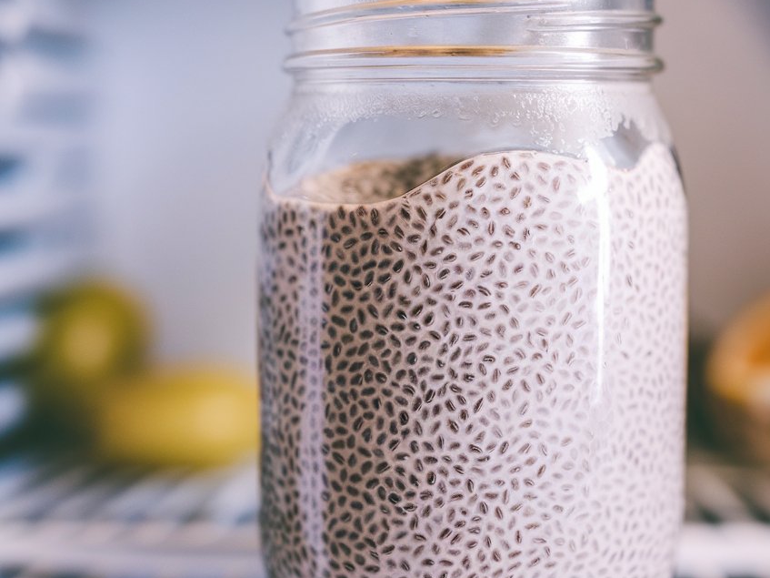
Relative to the camera, the glass mason jar sits at a depth of 32.5 cm.
The jar rim at (x=473, y=24) and the glass mason jar at (x=474, y=321) are 6.2 cm apart.
